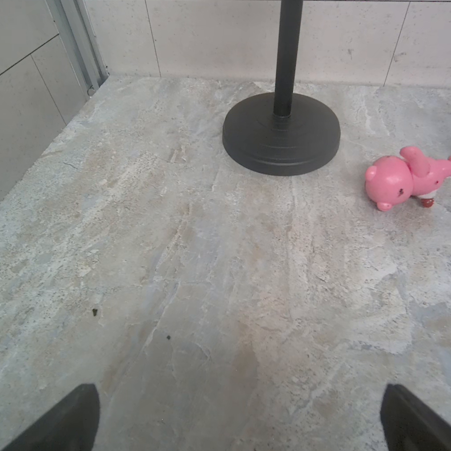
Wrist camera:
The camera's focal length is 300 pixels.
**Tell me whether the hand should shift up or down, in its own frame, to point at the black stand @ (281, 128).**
up

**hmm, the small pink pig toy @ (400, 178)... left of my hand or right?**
right

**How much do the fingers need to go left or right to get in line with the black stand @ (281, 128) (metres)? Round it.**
0.04 m right

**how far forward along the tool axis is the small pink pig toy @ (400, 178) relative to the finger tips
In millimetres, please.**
138 mm

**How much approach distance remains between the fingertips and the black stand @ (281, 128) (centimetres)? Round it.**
22 cm

